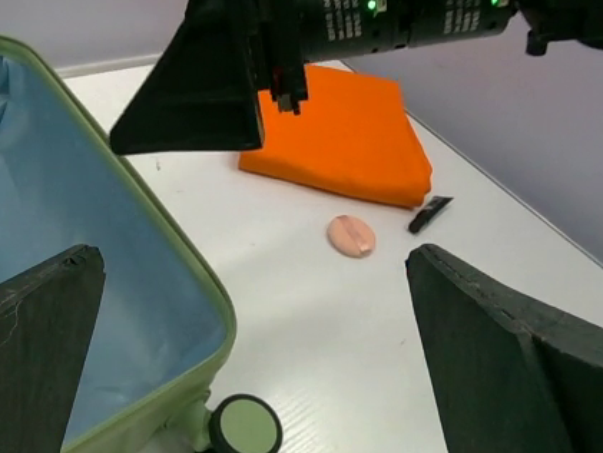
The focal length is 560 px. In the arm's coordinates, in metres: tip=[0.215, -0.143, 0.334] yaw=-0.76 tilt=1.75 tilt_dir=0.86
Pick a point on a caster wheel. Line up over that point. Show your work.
Caster wheel: at (244, 436)
Where the gripper would land: below the image
Gap right in the image: about 0.062 m
Gap up in the image: about 0.089 m
Image right, in the arm's axes = (cos(yaw), sin(yaw)) = (cos(-0.76), sin(-0.76)) = (0.725, -0.689)
Image up, in the arm's axes = (-sin(yaw), cos(yaw)) = (0.689, 0.725)
Move = gap right * image right + gap up * image up = 0.062 * (0.725, -0.689) + 0.089 * (0.689, 0.725) = (0.106, 0.022) m
Goal = tip + move = (0.215, -0.143) + (0.106, 0.022) = (0.321, -0.121) m
Length of the move = sqrt(0.106^2 + 0.022^2) = 0.108 m
Lined up already (within 0.02 m)? 0.108 >= 0.02, so no
